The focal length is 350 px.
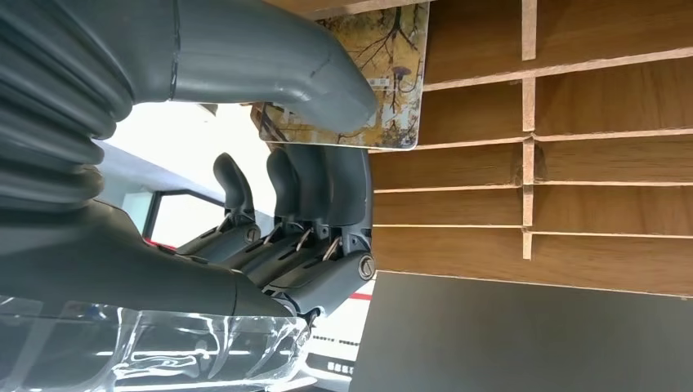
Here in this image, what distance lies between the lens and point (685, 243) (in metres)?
0.148

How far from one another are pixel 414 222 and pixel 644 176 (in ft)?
0.283

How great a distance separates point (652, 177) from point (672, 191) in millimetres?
31

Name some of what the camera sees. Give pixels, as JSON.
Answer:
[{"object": "patterned room key card", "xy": [384, 73]}]

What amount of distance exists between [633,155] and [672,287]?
0.068 meters

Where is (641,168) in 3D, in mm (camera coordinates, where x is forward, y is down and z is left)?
(118, -11, -101)

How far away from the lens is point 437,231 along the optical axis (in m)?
0.188

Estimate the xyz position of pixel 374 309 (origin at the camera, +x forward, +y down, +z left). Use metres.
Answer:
(0.277, 0.086, -0.023)

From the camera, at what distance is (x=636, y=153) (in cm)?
12.0

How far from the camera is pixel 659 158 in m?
0.117

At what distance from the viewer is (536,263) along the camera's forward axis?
166 millimetres

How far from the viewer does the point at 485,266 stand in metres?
0.174

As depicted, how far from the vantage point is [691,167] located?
0.371 feet

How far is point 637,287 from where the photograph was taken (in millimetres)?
149

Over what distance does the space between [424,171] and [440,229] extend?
0.164 ft
